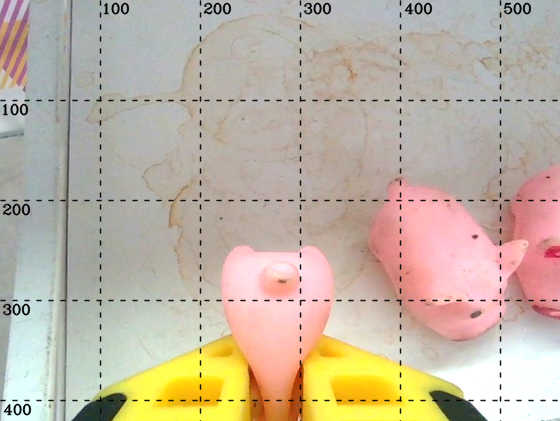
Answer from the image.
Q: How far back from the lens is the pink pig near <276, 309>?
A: 0.071 m.
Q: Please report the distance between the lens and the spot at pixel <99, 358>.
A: 0.114 m.
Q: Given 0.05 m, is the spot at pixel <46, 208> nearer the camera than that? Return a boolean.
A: False
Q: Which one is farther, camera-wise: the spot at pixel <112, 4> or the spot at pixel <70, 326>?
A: The spot at pixel <112, 4>.
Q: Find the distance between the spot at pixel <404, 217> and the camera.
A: 0.107 m.
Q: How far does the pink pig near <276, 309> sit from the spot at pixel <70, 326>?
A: 0.082 m.
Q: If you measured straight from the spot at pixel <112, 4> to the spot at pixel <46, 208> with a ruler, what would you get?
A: 0.108 m.
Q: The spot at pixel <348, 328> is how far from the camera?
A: 0.119 m.
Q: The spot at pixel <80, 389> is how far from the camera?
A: 0.111 m.
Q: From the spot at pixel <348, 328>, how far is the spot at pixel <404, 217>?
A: 0.039 m.
